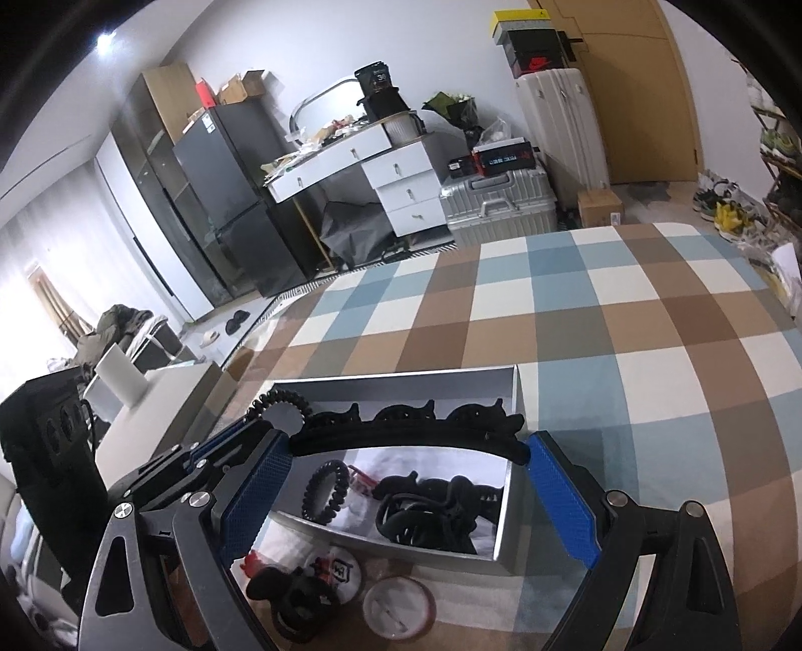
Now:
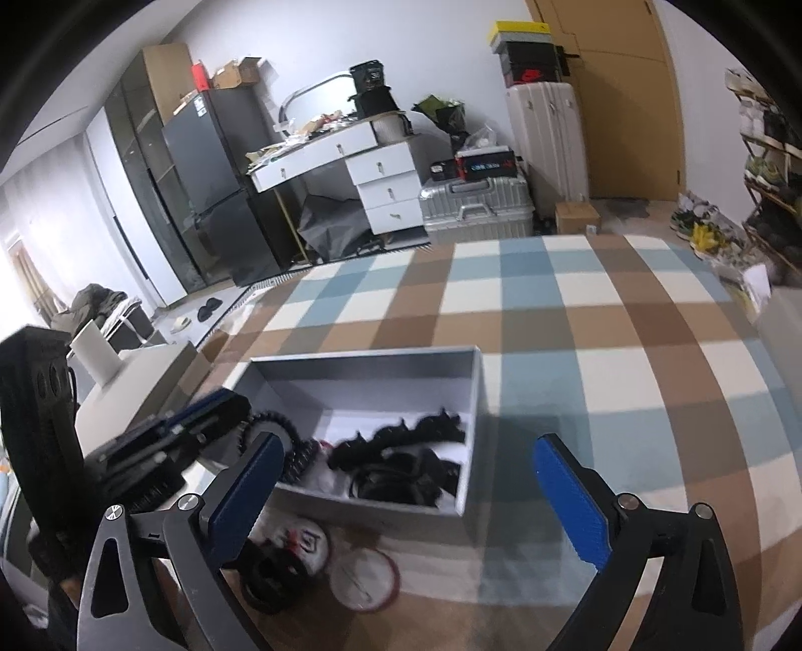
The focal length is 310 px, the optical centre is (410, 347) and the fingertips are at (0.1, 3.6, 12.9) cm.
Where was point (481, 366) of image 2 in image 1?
[519, 380]
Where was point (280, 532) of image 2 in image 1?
[311, 560]
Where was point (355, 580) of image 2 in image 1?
[389, 610]
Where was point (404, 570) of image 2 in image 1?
[440, 598]
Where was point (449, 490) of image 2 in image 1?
[488, 516]
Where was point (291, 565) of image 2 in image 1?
[322, 594]
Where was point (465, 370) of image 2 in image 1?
[502, 389]
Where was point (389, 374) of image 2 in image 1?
[419, 395]
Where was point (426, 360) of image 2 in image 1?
[456, 379]
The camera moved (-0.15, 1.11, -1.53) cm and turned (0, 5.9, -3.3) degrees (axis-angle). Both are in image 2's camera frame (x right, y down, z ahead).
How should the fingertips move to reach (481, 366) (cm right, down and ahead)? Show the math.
Same point in image 1: (519, 380)
Lens distortion: too large to triangulate
Depth ≈ 16.8 cm
Right of the camera = (x - centre x) × depth / focal length = (481 - 410) × 16.8 / 310 = 3.8 cm
Down from the camera = (y - centre y) × depth / focal length = (366 - 347) × 16.8 / 310 = 1.0 cm
Offset = (right, down, depth) - fingertips = (3.8, 1.0, 16.8) - (0.1, 3.6, 12.9) = (3.7, -2.6, 3.9) cm
Would the fingertips close on that exact spot? no
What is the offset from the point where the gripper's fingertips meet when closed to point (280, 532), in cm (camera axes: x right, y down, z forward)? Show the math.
Same point in image 1: (311, 560)
Lens distortion: too large to triangulate
Depth ≈ 17.0 cm
Right of the camera ≈ -8.8 cm
Down from the camera ≈ 12.6 cm
Offset = (right, down, depth) - fingertips = (-8.8, 12.6, 17.0) - (0.1, 3.6, 12.9) = (-8.9, 9.0, 4.1) cm
Would the fingertips close on that exact spot? no
